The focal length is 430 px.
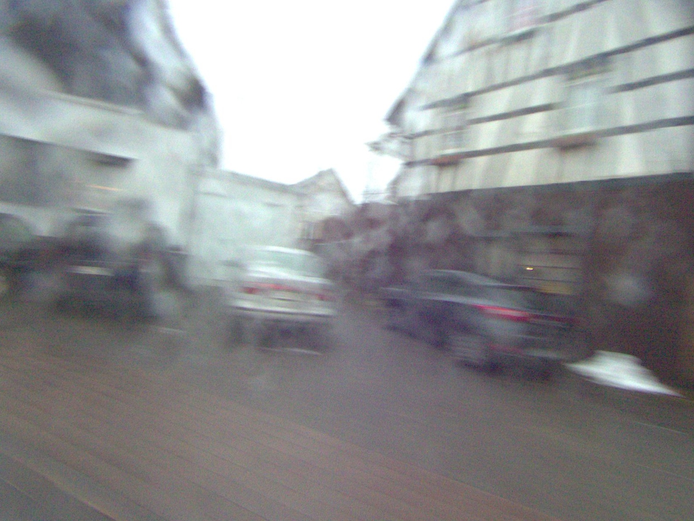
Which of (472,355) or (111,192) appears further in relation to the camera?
(111,192)

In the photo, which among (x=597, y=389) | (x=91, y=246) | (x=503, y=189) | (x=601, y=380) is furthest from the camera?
(x=503, y=189)

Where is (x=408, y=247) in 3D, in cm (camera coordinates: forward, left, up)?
(1163, -170, 34)

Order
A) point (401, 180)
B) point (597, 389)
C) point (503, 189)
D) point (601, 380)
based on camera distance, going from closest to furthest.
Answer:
point (597, 389)
point (601, 380)
point (503, 189)
point (401, 180)

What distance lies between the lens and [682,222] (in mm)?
6700

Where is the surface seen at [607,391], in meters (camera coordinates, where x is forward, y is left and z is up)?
(6.48, -4.08, -1.98)

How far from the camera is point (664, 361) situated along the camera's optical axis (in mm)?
6666

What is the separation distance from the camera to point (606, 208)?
7.71 metres

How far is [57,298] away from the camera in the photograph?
6.67 metres

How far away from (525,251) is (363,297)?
17.4ft

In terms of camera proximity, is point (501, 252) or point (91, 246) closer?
point (91, 246)

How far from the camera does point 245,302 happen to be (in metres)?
6.46

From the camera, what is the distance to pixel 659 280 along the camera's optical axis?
6847mm

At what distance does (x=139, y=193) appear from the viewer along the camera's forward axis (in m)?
11.4

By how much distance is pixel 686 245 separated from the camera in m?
6.61

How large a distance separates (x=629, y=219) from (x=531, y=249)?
205 cm

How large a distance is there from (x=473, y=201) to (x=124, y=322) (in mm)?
7574

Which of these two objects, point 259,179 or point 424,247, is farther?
point 259,179

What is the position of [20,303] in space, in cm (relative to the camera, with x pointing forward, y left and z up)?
(771, 569, -73)

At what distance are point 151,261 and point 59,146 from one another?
20.1ft

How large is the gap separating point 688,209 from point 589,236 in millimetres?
1552

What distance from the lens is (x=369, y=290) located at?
520 inches

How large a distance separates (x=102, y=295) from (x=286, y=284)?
2.89m
